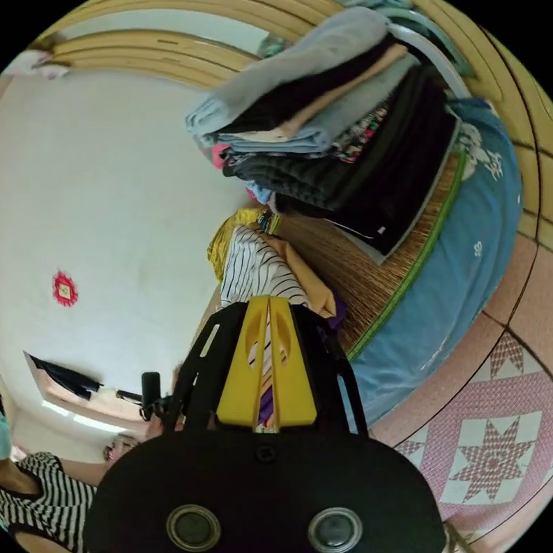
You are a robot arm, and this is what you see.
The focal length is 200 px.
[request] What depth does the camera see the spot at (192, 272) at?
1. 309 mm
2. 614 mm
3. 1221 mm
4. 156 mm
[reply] 3
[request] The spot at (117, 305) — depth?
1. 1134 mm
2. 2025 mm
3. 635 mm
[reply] 1
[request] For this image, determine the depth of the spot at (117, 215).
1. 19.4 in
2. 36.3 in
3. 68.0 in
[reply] 2
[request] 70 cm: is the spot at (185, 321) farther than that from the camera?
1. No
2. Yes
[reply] 2
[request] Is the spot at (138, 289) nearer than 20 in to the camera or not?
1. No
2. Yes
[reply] 1
